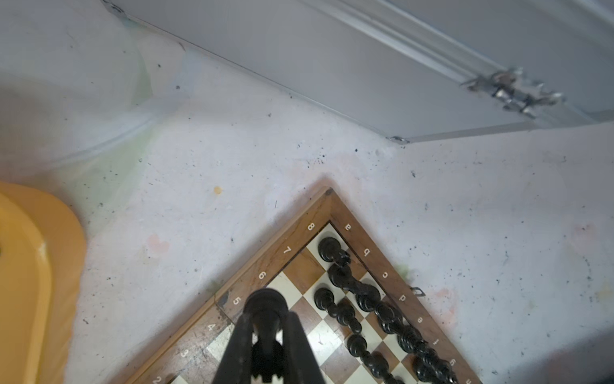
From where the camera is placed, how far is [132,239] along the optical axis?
0.188 m

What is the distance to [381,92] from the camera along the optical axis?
16.0 centimetres

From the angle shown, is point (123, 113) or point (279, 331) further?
point (123, 113)

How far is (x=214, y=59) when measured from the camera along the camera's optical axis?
0.195m

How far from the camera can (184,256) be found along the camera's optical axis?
201mm

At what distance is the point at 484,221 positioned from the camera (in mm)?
284

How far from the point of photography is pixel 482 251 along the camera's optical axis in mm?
286

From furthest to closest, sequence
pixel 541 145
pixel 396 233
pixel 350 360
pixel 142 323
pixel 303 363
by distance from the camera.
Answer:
pixel 541 145
pixel 396 233
pixel 350 360
pixel 142 323
pixel 303 363

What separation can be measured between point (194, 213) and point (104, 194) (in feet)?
0.214

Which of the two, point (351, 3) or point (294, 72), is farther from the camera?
point (294, 72)

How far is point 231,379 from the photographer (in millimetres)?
67

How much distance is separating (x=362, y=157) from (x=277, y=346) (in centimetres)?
17.7

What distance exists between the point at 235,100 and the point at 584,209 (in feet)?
1.197

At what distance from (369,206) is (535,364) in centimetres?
23.9

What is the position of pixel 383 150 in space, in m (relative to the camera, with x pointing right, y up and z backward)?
(0.064, 0.034, -0.245)

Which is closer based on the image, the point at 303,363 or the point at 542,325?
the point at 303,363

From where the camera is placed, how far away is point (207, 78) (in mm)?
194

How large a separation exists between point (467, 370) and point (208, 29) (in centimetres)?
33.4

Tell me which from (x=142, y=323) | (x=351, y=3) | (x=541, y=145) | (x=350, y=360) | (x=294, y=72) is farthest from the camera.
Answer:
(x=541, y=145)

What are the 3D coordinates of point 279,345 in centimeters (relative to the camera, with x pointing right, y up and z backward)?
(-1.0, -4.5, -8.8)

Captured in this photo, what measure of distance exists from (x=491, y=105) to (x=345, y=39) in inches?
2.98

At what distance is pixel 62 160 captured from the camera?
0.554 ft

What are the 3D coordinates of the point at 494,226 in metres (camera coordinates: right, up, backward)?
(0.176, -0.029, -0.288)
